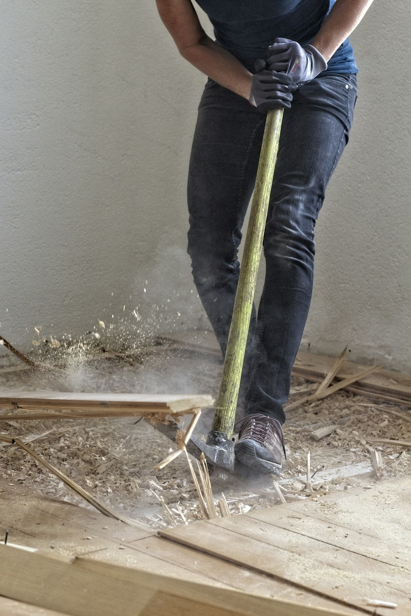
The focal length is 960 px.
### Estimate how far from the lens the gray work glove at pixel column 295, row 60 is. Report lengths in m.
approximately 2.45 m

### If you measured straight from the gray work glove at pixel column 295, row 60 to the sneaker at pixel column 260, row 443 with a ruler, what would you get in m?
approximately 0.97 m

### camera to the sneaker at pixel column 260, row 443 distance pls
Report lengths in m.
approximately 2.39 m

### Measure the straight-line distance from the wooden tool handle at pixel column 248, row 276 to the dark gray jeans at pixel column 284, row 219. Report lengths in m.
approximately 0.18 m

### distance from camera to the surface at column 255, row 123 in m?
approximately 2.67 m

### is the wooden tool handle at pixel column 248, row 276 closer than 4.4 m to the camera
yes

